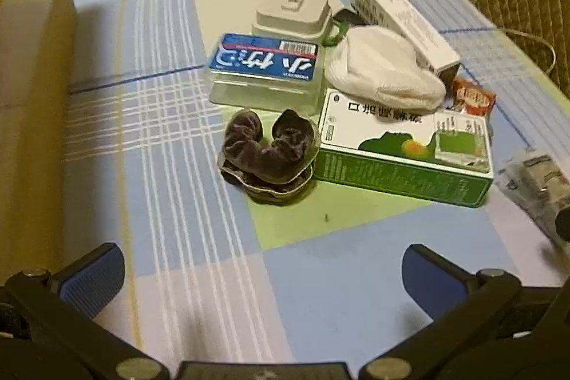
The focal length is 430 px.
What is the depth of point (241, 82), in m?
0.30
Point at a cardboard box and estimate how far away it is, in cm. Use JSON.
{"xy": [436, 155], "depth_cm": 24.6}
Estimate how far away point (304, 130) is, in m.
0.25
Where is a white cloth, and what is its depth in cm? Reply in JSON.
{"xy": [372, 65], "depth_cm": 26.6}
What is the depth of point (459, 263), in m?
0.23
